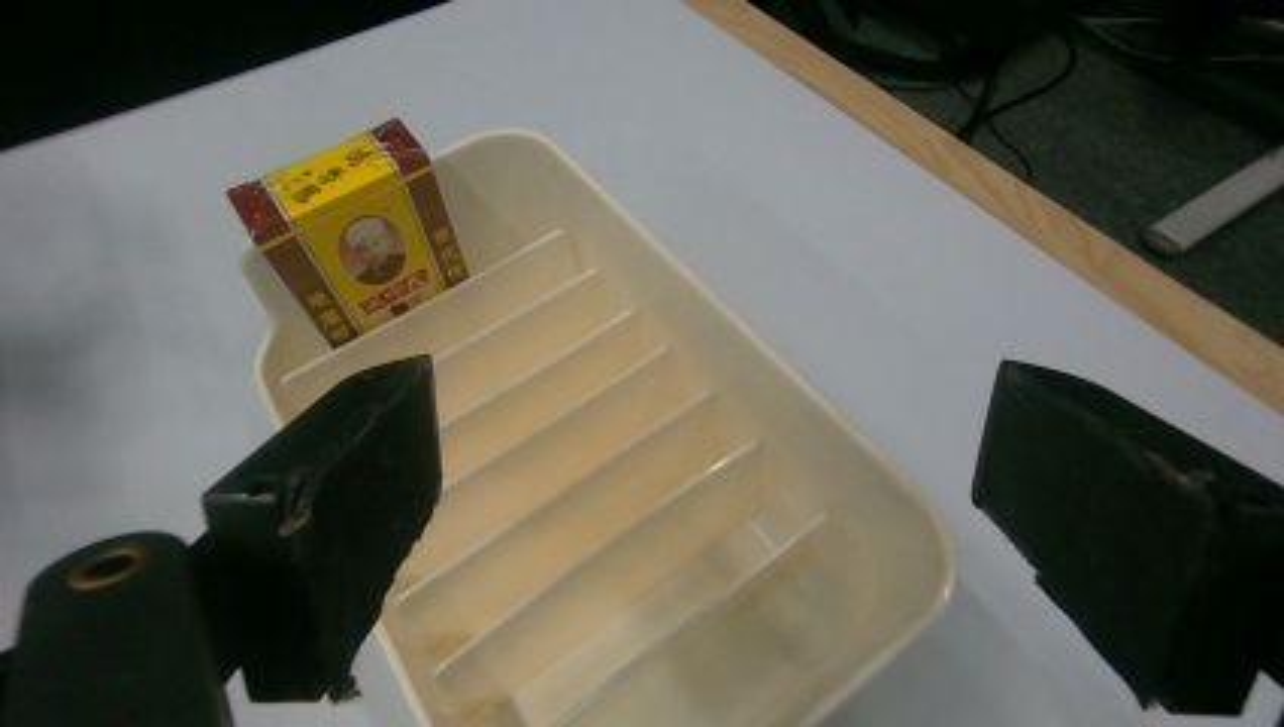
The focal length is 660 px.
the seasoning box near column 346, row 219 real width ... 5.6 centimeters.
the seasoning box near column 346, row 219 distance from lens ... 20.7 centimeters.
